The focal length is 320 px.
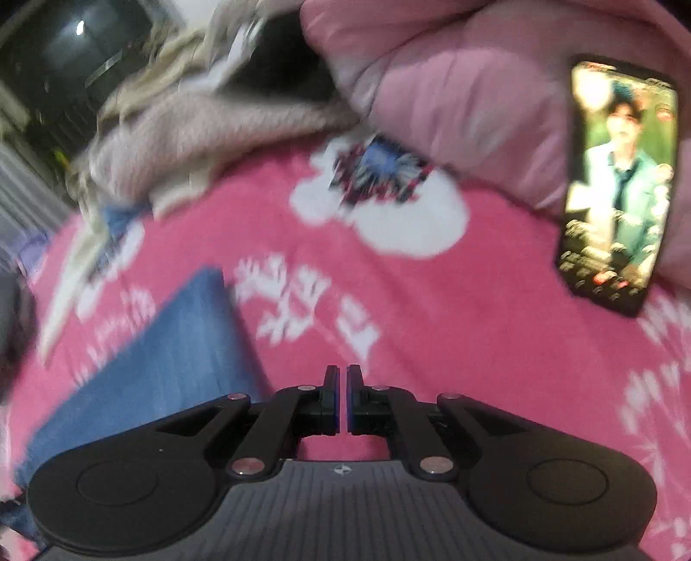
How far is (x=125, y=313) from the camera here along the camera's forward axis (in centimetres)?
31.7

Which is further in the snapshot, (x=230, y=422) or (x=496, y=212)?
(x=496, y=212)

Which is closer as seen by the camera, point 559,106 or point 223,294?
point 559,106

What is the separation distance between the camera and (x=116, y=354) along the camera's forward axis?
26.6 centimetres

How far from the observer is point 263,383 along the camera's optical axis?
8.17 inches

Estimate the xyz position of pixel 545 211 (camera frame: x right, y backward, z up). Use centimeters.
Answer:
(14.7, -19.6, 6.3)

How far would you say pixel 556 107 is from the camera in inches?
5.44

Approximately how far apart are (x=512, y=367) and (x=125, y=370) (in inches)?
12.65

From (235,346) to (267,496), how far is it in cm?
17.1

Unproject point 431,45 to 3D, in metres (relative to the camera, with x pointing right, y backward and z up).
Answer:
(0.065, -0.178, 0.188)

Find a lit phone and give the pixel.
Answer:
[618,186]

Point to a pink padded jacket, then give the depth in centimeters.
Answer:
(454,86), 18.0 centimeters

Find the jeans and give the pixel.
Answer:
(173, 345)

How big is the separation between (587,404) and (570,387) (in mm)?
16

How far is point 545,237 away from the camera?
195 mm

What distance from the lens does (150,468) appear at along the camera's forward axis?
4.9cm

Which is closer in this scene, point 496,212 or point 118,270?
point 496,212

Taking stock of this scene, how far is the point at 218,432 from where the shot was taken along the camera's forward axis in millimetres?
67

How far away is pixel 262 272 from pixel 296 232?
0.05 meters

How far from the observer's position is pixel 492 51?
0.475 ft
